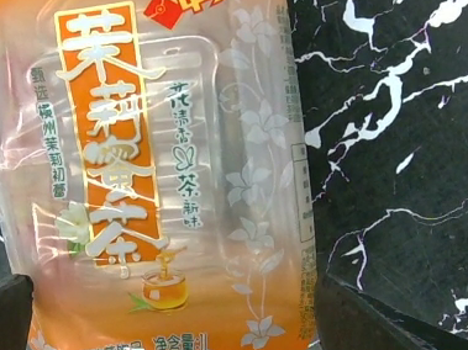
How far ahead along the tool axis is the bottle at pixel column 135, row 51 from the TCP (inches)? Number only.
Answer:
1.6
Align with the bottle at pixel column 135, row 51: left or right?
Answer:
left
